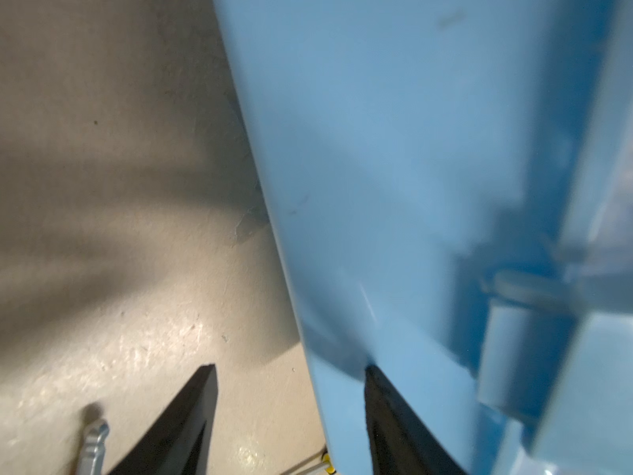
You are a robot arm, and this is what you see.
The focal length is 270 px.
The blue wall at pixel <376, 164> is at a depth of 6 centimetres.
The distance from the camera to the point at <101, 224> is 9 centimetres.
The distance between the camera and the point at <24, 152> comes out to 7 centimetres.
